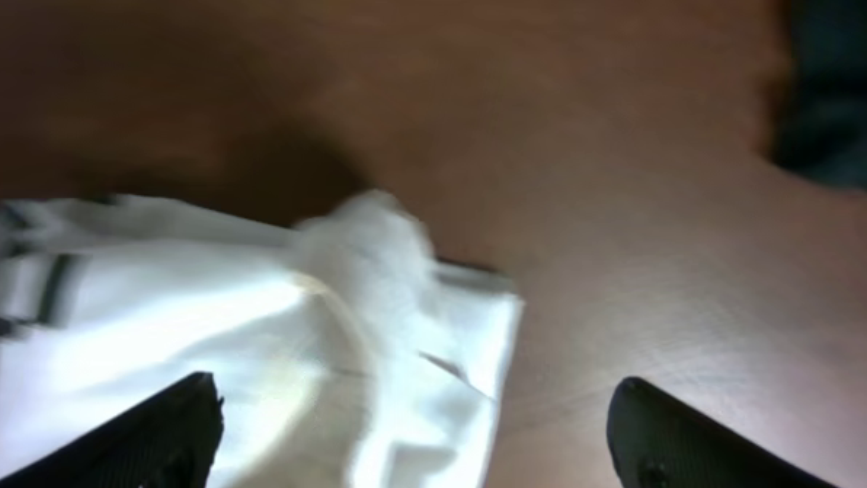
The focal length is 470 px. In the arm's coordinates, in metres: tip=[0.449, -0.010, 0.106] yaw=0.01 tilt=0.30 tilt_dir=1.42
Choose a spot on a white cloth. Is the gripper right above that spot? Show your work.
White cloth: at (255, 287)
Where the gripper would land: (404, 270)
Error right in the picture ≈ -0.055 m
Error up in the picture ≈ 0.002 m
Picture right, in the arm's axes = (cos(yaw), sin(yaw)) = (cos(0.01), sin(0.01)) = (1.000, 0.010)
Picture up, in the arm's axes = (-sin(yaw), cos(yaw)) = (-0.010, 1.000)
Move = error right · picture right + error up · picture up = -0.055 · (1.000, 0.010) + 0.002 · (-0.010, 1.000) = (-0.055, 0.001) m
Goal = tip + move = (0.449, -0.010) + (-0.055, 0.001) = (0.394, -0.009) m
Length of the move = √((-0.055)² + 0.001²) = 0.055 m
Lined up (within 0.02 m)? 0.055 ≥ 0.02, so no
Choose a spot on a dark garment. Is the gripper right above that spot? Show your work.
Dark garment: at (831, 134)
Where the gripper would land: (404, 270)
Error right in the picture ≈ 0.178 m
Error up in the picture ≈ 0.058 m
Picture right, in the arm's axes = (cos(yaw), sin(yaw)) = (cos(0.01), sin(0.01)) = (1.000, 0.010)
Picture up, in the arm's axes = (-sin(yaw), cos(yaw)) = (-0.010, 1.000)
Move = error right · picture right + error up · picture up = 0.178 · (1.000, 0.010) + 0.058 · (-0.010, 1.000) = (0.177, 0.060) m
Goal = tip + move = (0.449, -0.010) + (0.177, 0.060) = (0.626, 0.050) m
Length of the move = √(0.177² + 0.060²) = 0.187 m
Lined up (within 0.02 m)? 0.187 ≥ 0.02, so no
